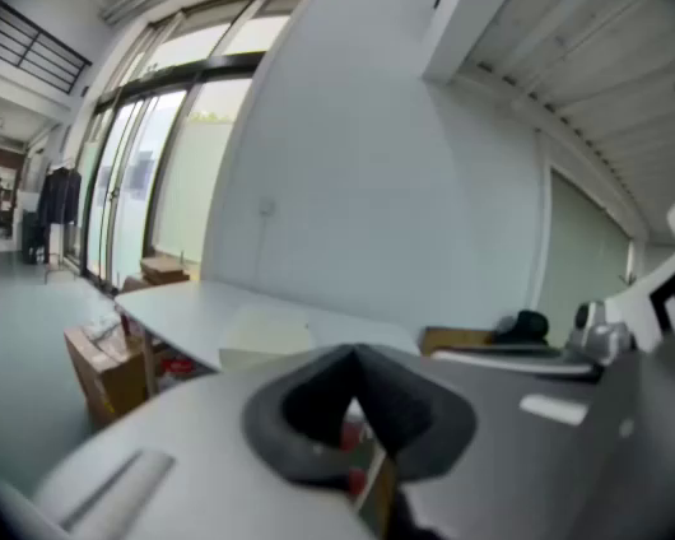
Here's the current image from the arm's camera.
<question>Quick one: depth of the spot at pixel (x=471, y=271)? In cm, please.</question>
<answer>Roughly 108.4 cm from the viewpoint.</answer>
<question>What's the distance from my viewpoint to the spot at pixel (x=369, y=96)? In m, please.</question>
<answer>About 0.946 m.</answer>
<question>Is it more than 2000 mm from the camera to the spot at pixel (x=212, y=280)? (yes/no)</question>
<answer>No.</answer>
